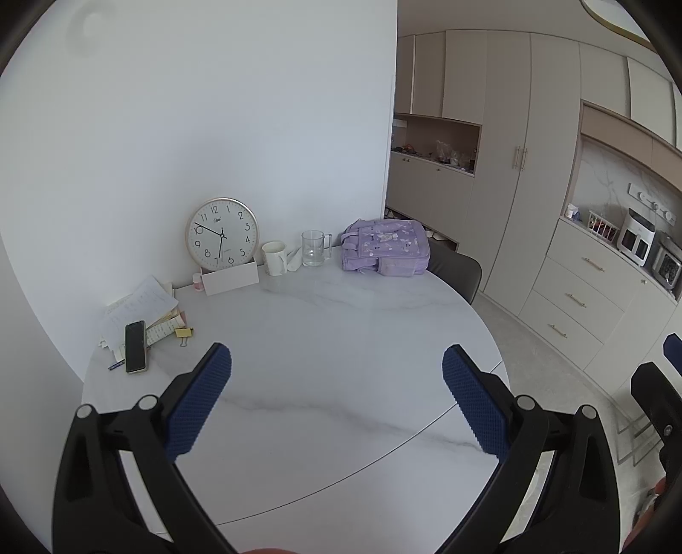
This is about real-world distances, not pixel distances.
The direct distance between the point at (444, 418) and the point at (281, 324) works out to 19.6 in.
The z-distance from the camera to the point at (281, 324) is 28.6 in.
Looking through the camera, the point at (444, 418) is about 19.1 in away.
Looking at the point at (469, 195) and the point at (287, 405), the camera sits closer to the point at (287, 405).
